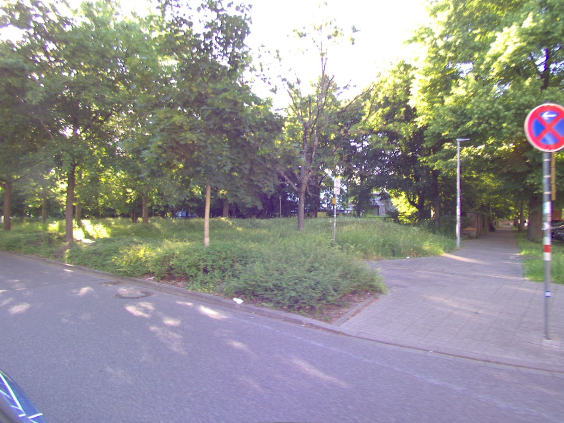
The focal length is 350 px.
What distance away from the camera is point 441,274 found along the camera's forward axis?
887 cm

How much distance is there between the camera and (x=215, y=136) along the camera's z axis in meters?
8.10

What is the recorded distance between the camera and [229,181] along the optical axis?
9168 mm

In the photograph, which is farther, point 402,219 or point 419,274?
point 402,219

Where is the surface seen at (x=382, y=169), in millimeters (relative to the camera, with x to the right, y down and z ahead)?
(9619, -3902, 33636)

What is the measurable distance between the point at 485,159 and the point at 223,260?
1407 centimetres

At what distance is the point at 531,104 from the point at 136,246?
923 cm

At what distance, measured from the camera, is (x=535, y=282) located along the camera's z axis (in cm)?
757

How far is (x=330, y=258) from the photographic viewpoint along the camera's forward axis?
22.3 feet

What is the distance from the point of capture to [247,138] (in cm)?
857

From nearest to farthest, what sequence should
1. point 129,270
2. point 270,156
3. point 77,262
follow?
point 129,270
point 270,156
point 77,262

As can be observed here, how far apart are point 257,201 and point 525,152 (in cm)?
1428

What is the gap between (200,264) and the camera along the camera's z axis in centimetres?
794

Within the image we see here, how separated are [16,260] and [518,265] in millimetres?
17979

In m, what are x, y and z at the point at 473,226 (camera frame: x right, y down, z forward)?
(14.06, 1.03, 25.67)

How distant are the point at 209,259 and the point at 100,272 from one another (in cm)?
415

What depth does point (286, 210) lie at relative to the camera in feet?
119

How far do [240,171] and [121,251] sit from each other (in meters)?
4.48

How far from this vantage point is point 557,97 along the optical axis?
14.2 feet

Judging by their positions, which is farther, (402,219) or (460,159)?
(402,219)

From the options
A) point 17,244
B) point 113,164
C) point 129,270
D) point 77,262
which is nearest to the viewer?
point 129,270

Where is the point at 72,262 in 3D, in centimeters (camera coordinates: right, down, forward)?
(-700, 164, 1184)

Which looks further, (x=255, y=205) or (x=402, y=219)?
(x=402, y=219)
